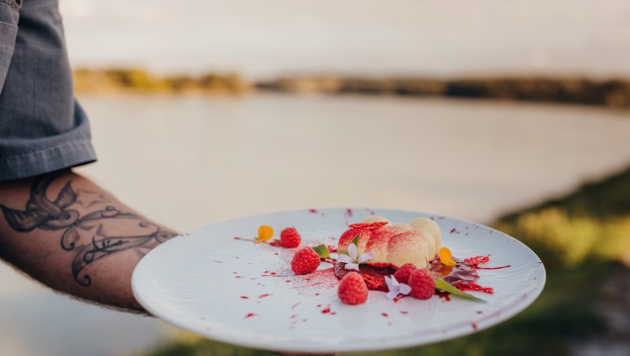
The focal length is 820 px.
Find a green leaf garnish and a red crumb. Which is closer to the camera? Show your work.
Green leaf garnish: at (455, 290), depth ~ 49.9 cm
Red crumb: at (368, 225), depth ~ 59.4 cm
Comparison: 49.9 < 59.4
Closer to the camera: green leaf garnish
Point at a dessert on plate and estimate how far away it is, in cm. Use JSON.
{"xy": [395, 241], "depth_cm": 57.1}
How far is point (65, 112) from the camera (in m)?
0.662
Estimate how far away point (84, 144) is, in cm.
66.5
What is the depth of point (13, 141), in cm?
62.7
